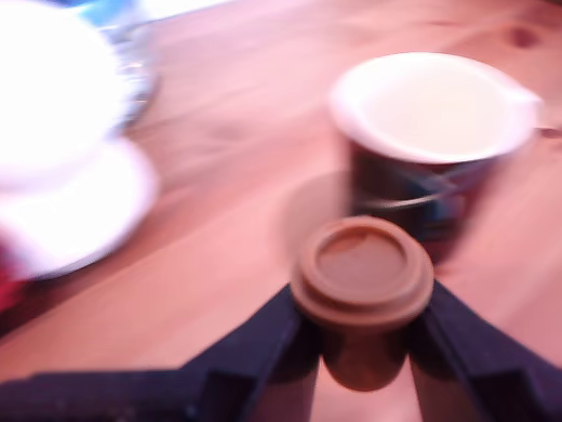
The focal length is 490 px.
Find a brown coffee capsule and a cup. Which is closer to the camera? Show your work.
Brown coffee capsule: pixel (362, 281), depth ≈ 9.9 cm
Cup: pixel (427, 119), depth ≈ 25.2 cm
Comparison: 9.9 < 25.2
Answer: brown coffee capsule
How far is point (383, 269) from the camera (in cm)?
10.2
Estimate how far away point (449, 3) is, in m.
0.471
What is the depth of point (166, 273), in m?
0.231
